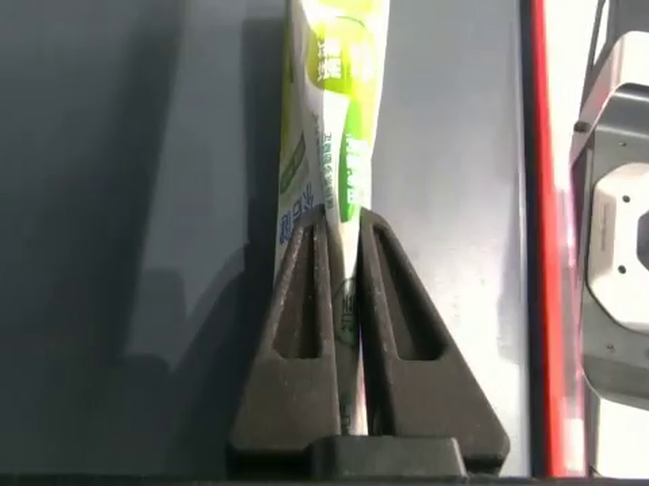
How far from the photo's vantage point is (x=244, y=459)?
0.203 feet

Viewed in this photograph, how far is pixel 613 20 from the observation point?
0.415m

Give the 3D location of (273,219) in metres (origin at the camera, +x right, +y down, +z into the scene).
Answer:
(-0.022, -0.010, 0.183)

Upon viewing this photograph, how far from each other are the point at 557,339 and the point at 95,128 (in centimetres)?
21.0

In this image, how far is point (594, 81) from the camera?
0.426 metres

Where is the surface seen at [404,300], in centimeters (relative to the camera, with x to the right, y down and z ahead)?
(1.6, 1.2, 9.1)

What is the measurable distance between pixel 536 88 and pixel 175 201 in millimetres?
171

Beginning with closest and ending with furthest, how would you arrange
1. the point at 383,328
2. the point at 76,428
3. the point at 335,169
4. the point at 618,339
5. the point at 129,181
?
the point at 383,328 < the point at 335,169 < the point at 76,428 < the point at 129,181 < the point at 618,339

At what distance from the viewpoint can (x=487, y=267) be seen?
0.187 m

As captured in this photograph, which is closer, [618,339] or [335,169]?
[335,169]

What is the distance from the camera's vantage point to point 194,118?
19.1 centimetres

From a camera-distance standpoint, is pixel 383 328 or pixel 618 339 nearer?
pixel 383 328

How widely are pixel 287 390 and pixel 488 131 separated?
0.173 metres

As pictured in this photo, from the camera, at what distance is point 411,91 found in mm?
207

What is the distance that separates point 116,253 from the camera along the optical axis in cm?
17.2

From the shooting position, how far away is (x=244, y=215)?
0.597 ft

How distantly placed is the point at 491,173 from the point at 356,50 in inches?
3.98

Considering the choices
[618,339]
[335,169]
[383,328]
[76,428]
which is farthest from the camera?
[618,339]

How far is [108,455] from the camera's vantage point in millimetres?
153

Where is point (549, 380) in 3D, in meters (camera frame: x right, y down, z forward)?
(0.087, 0.054, 0.177)

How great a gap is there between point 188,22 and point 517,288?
188 millimetres

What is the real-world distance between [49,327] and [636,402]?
0.377 meters

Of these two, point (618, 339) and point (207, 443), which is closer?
point (207, 443)
